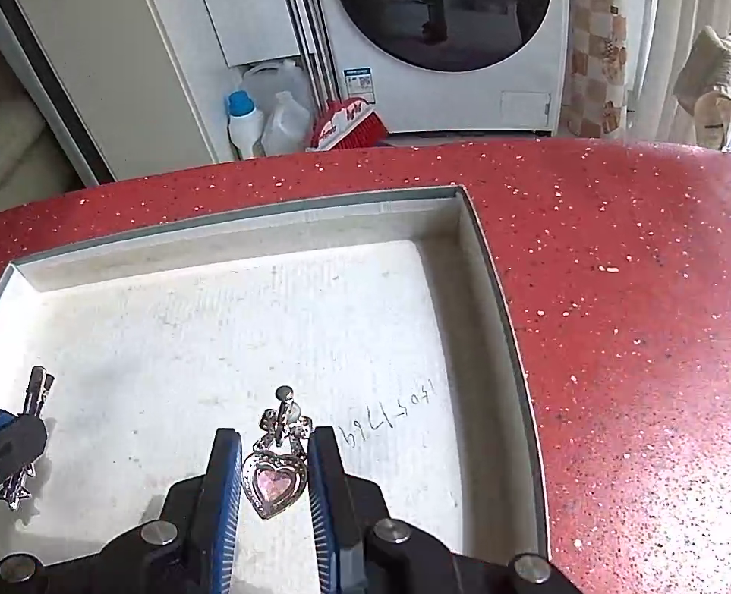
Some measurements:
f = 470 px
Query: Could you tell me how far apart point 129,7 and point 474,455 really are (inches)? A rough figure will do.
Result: The distance is about 34 inches.
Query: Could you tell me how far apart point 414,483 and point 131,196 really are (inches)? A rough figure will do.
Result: The distance is about 12 inches.
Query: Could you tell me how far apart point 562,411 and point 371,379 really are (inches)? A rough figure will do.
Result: The distance is about 4 inches.
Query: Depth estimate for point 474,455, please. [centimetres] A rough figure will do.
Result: Point 474,455 sits about 18 centimetres away.
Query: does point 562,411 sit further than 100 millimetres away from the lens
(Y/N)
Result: Y
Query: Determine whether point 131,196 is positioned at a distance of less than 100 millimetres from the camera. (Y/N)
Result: N
